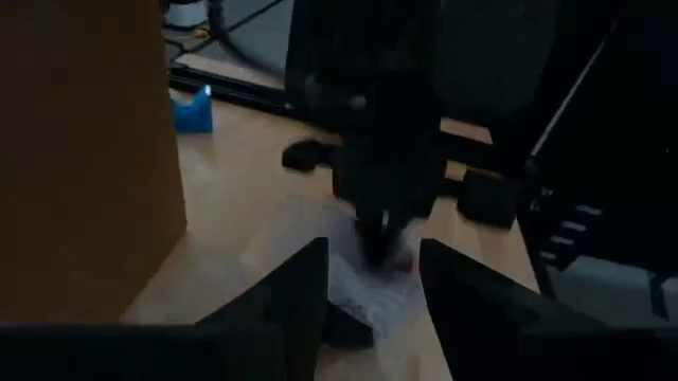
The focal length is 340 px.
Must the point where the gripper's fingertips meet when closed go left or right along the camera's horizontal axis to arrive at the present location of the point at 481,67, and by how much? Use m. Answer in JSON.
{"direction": "right", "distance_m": 0.059}

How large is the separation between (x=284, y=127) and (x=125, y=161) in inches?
15.35

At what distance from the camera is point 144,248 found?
13.16 inches

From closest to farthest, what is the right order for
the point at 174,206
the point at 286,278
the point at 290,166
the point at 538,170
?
the point at 286,278, the point at 290,166, the point at 174,206, the point at 538,170

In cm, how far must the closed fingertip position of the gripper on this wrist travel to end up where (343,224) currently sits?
36.9

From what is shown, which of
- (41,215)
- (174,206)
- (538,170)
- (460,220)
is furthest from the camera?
(538,170)

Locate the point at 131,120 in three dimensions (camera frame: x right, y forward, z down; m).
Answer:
(-0.165, 0.268, -0.058)

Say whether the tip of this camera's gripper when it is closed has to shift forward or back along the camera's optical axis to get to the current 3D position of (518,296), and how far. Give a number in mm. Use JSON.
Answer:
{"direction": "back", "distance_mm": 42}

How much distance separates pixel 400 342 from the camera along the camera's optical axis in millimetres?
362

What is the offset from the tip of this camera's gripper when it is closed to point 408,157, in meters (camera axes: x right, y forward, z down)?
(0.032, 0.106, -0.042)

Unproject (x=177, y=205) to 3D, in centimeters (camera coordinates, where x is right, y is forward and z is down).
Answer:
(-18.0, 37.5, 1.3)

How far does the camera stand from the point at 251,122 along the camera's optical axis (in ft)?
2.093

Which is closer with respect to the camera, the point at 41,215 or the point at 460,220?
the point at 41,215

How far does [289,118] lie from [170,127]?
36.5 centimetres

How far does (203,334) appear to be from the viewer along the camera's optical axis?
0.034 meters

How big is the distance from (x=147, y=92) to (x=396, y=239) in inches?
9.52

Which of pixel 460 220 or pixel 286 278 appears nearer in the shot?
pixel 286 278

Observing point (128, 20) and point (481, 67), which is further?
point (128, 20)

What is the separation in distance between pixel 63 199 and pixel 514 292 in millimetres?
264

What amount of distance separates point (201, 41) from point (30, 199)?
2.911 meters

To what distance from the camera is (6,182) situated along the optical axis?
0.182 metres

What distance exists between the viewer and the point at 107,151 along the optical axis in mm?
249

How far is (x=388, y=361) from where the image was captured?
0.344 metres

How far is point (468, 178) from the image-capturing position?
0.807ft

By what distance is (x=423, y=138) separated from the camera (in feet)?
0.722

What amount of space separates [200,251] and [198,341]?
15.80 inches

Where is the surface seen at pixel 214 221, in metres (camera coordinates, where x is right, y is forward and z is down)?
(-0.163, 0.440, 0.036)
